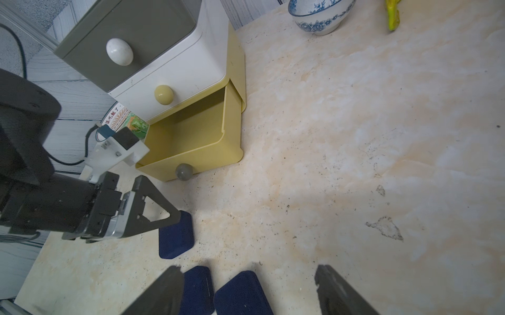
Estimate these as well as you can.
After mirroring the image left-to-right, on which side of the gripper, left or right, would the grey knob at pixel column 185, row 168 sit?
right
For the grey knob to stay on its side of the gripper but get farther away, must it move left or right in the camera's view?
left
